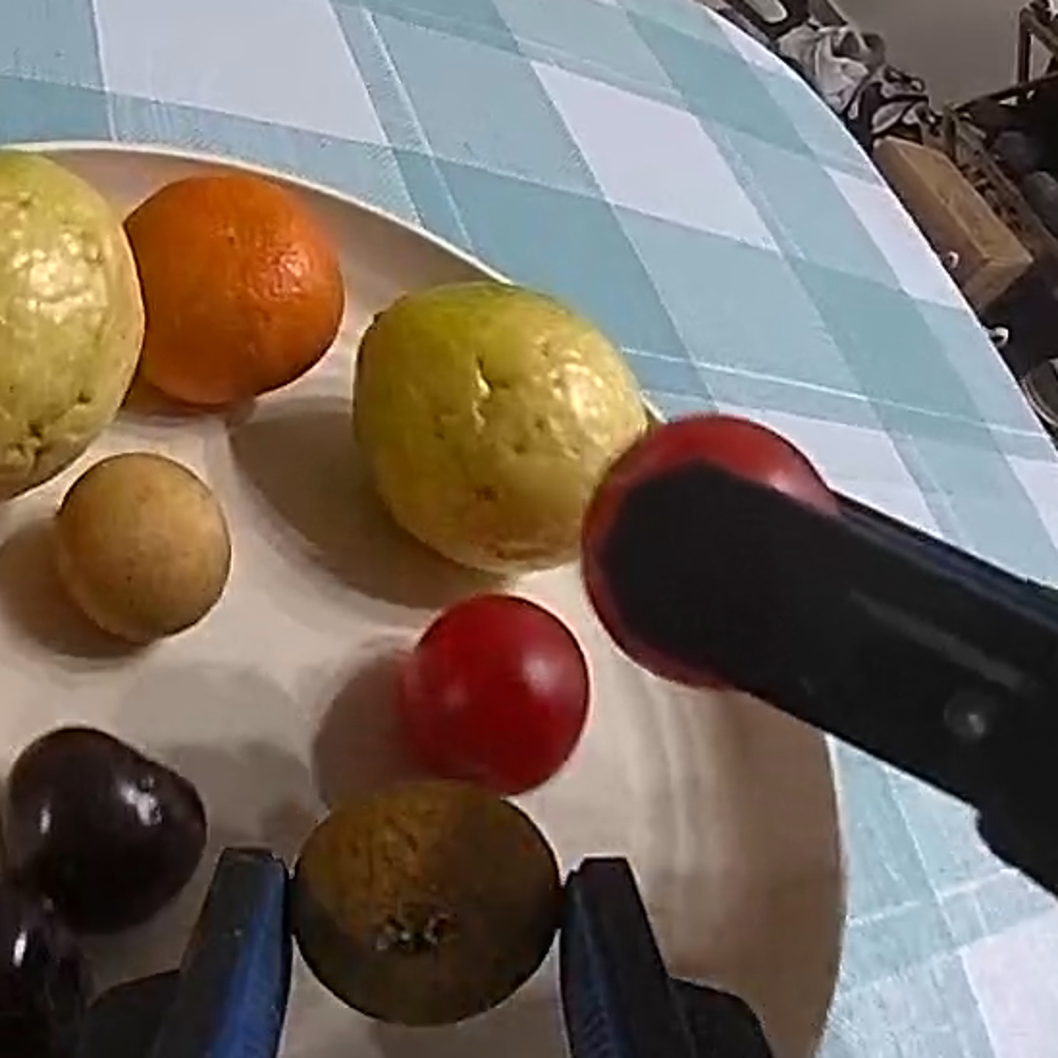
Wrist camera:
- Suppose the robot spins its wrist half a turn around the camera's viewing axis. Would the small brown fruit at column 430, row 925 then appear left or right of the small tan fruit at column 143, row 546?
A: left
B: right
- A
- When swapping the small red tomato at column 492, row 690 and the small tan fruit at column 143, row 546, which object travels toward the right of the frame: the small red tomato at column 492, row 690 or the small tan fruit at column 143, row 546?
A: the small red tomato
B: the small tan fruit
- B
